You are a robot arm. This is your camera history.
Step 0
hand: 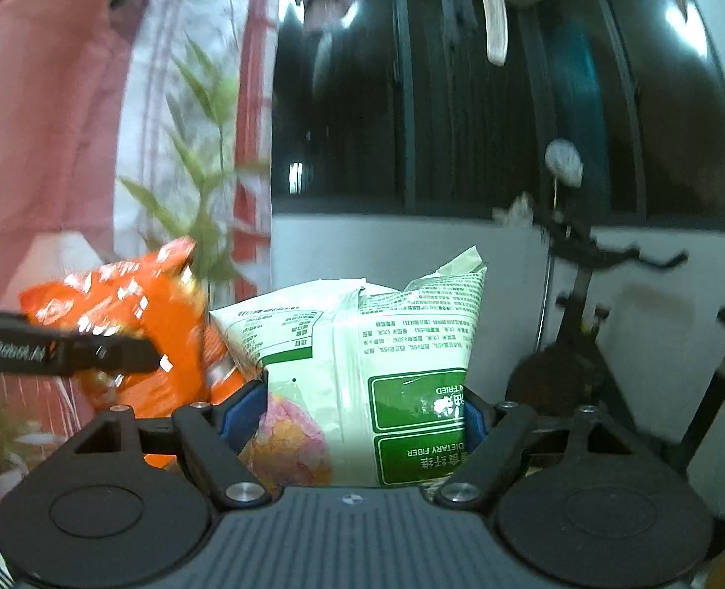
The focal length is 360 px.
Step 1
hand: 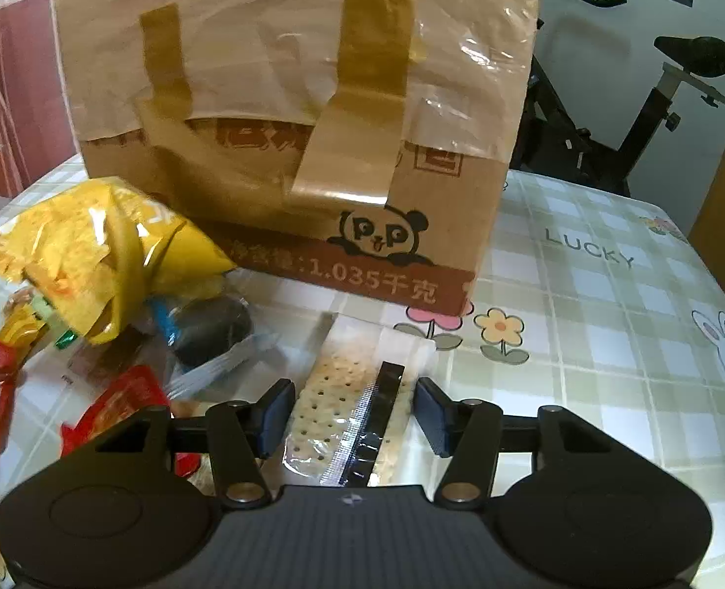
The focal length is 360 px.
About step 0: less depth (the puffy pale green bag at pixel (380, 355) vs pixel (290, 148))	The puffy pale green bag at pixel (380, 355).
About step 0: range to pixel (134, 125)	20 inches.
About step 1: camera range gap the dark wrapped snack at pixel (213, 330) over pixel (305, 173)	2 inches.
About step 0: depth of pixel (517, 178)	60 inches.
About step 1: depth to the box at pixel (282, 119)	6 inches.
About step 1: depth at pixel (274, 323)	8 inches.
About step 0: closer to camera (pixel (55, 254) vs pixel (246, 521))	Pixel (246, 521).
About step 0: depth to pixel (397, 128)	53 inches.
